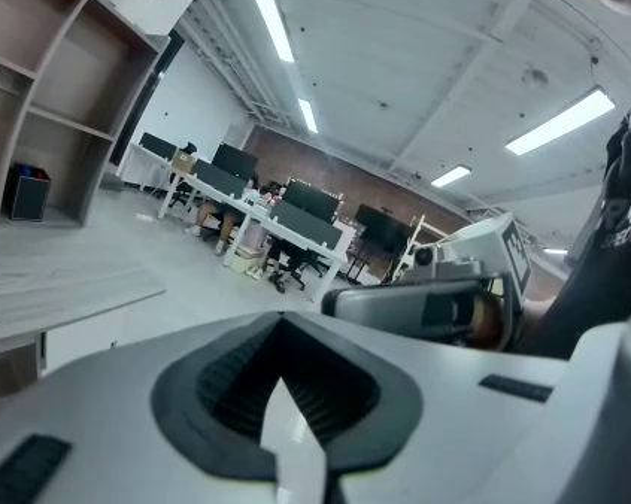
Along the optical axis, what's the offset from the point at column 246, row 294 to the point at column 152, row 188 in meters? Tell me briefly.
Around 0.9 metres deeper.

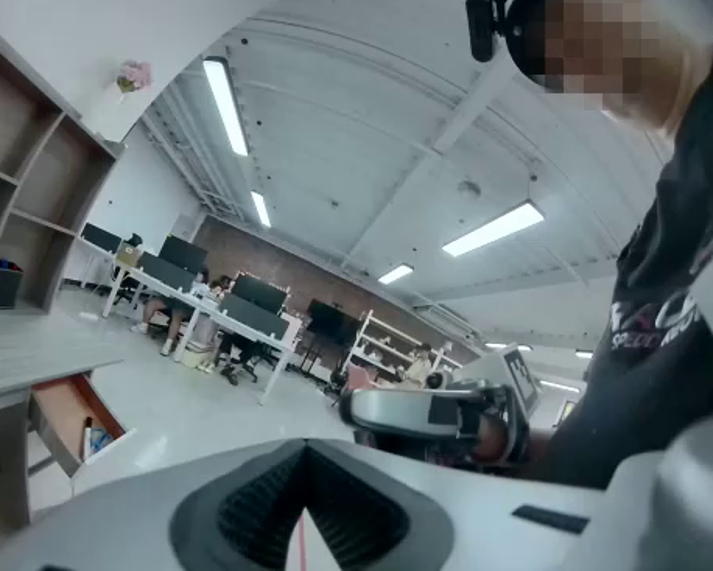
Along the optical axis, what's the offset from the point at column 86, row 268 to the point at column 361, row 324 in meters? Tell me briefly.
Around 2.6 metres deeper.

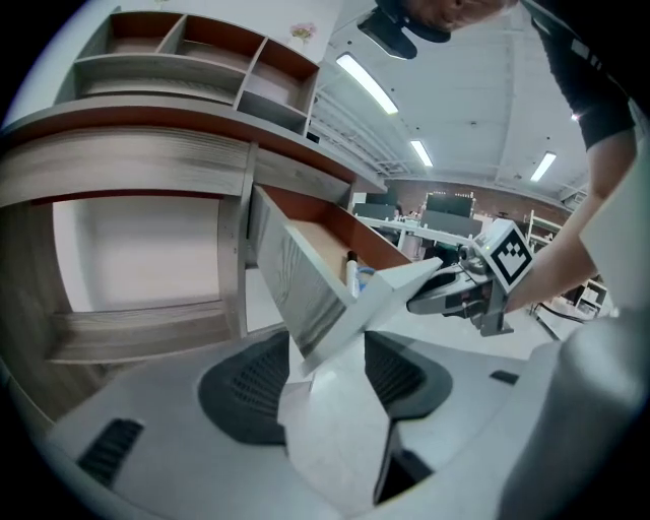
Along the optical axis, what's the offset from the point at column 299, row 185 to the point at column 383, row 133 in meters? Tell me briefly.
Around 2.5 metres deeper.

